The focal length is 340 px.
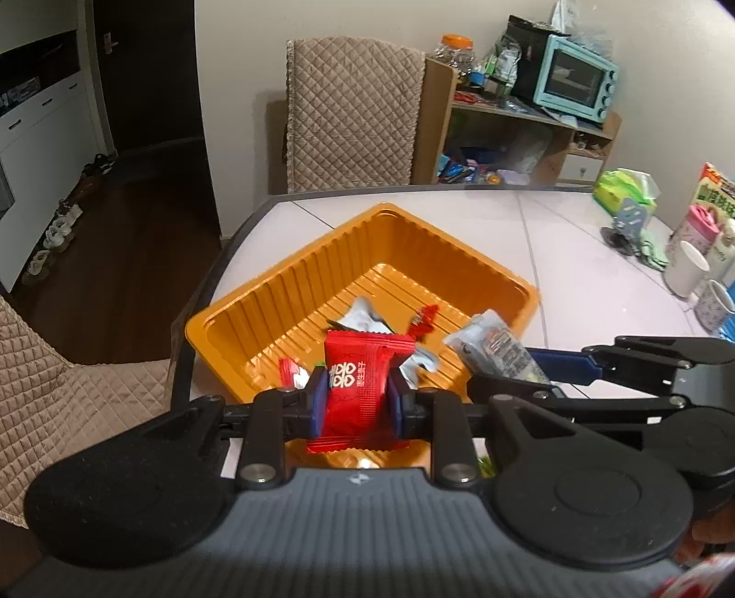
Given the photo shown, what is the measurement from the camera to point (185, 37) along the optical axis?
1753 mm

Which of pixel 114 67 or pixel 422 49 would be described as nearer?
pixel 422 49

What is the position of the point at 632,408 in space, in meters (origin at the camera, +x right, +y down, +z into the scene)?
(0.105, 0.045, 0.094)

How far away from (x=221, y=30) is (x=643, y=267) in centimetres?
137.3

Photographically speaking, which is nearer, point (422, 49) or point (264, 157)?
point (422, 49)

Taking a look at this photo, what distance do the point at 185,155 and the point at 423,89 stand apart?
1972 mm

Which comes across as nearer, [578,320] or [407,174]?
[578,320]

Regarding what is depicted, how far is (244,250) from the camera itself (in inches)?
16.83

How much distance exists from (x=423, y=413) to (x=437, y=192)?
1.736 ft

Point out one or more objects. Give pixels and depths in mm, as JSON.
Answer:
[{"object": "orange tray", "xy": [295, 276], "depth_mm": 326}, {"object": "red packet", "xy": [356, 392], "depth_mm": 143}, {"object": "silver wrapper", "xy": [365, 315], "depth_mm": 351}]

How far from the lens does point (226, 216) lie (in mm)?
1429

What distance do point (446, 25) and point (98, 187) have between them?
243.0cm

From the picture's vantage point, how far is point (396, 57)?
88.8cm

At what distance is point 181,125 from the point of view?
7.404ft

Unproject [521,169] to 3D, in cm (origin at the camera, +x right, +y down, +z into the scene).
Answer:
(68.1, -50.9, 126.1)

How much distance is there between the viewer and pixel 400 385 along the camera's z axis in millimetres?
128

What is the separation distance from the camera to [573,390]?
317 mm

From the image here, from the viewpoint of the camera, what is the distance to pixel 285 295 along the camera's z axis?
0.324 metres
